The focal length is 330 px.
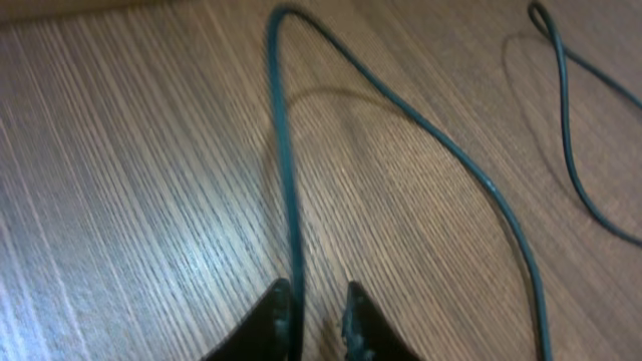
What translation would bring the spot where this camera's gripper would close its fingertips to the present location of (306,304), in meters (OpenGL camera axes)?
(-0.005, -0.016, -0.035)

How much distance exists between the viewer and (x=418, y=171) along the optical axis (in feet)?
0.551

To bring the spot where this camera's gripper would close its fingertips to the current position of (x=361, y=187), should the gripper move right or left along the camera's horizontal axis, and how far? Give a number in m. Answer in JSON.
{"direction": "right", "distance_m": 0.020}

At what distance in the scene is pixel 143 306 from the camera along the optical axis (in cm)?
11.7

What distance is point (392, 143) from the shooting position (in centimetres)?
17.1

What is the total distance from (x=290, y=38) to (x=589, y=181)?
0.197 m

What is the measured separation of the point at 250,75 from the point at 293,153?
49 millimetres

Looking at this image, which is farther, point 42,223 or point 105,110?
point 105,110

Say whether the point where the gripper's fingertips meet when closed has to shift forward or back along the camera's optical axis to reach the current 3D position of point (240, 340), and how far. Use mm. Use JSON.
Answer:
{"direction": "back", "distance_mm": 35}

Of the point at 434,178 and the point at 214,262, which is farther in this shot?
the point at 434,178

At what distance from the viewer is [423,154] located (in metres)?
0.173

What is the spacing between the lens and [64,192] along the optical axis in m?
0.126

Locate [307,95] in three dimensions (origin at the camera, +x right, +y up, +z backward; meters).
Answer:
(-0.007, 0.045, -0.170)

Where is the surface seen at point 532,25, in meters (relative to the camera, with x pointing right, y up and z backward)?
(0.160, 0.118, -0.245)

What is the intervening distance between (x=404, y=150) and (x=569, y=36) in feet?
0.642

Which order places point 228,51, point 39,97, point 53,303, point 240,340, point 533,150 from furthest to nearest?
point 533,150 → point 228,51 → point 39,97 → point 53,303 → point 240,340

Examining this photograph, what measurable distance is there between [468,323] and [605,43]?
0.265 meters

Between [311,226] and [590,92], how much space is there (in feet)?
0.753

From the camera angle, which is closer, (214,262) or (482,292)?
(214,262)

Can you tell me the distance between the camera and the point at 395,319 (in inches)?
5.36

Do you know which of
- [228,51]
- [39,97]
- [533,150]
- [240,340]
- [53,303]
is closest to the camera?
[240,340]

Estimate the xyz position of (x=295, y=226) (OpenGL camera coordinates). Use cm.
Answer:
(-1.1, -1.9, -14.2)

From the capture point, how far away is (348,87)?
0.178 metres

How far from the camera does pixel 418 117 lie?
17.8 centimetres

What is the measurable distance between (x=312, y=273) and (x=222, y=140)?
0.072 metres

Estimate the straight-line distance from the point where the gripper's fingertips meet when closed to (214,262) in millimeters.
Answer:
53

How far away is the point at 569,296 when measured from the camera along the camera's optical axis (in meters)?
0.160
